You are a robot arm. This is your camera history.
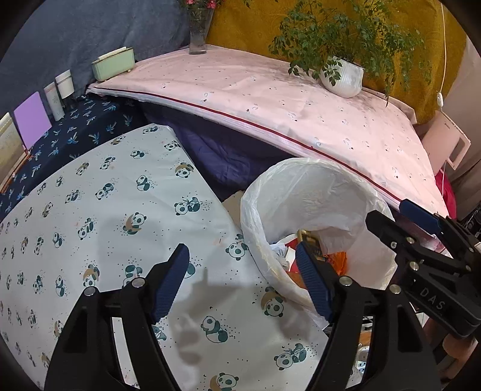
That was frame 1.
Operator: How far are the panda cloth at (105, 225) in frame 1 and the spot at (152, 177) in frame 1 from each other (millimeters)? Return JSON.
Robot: {"answer_mm": 107}
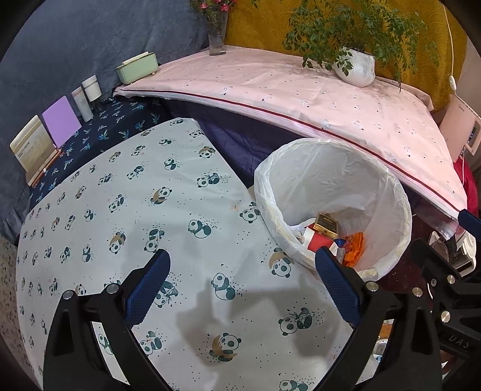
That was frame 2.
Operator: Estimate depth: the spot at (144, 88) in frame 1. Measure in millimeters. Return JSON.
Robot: {"answer_mm": 406}
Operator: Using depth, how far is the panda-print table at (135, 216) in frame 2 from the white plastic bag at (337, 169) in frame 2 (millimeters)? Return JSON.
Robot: {"answer_mm": 378}
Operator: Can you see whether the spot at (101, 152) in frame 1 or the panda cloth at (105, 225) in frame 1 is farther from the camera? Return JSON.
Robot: {"answer": "spot at (101, 152) in frame 1"}
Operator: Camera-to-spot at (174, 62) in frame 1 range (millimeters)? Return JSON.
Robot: {"answer_mm": 628}
